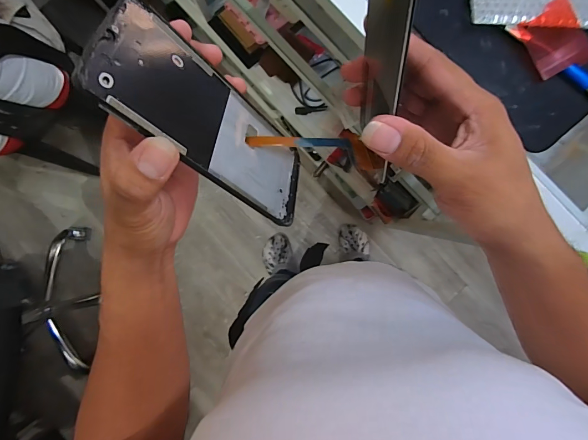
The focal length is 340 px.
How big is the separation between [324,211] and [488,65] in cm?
107.7

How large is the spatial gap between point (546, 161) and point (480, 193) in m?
0.443

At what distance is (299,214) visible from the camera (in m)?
1.444

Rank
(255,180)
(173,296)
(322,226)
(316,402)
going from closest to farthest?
(316,402)
(255,180)
(173,296)
(322,226)

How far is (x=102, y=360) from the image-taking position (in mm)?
303

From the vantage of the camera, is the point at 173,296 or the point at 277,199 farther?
the point at 173,296

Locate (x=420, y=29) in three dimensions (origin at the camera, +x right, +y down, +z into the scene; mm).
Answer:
(127, -192, 329)

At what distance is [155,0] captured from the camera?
1.311 meters

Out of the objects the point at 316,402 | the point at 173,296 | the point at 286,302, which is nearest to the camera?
the point at 316,402

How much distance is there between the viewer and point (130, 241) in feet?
0.757

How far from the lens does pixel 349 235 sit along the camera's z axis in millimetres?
1326

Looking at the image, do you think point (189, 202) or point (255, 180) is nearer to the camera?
point (255, 180)

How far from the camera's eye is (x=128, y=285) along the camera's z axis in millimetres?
273

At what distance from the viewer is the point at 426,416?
188mm

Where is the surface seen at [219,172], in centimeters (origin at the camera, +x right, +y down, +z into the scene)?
(-4.5, -2.9, 20.9)

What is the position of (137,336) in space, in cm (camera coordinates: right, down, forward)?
(-12.8, 9.4, 29.3)

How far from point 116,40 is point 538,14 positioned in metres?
0.363

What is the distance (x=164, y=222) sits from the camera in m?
0.230

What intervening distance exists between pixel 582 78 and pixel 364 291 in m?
0.296

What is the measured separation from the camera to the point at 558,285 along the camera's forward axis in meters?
0.234

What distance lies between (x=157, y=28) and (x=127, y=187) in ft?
0.301

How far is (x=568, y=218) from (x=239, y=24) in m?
1.018

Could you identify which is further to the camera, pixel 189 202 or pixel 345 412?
pixel 189 202
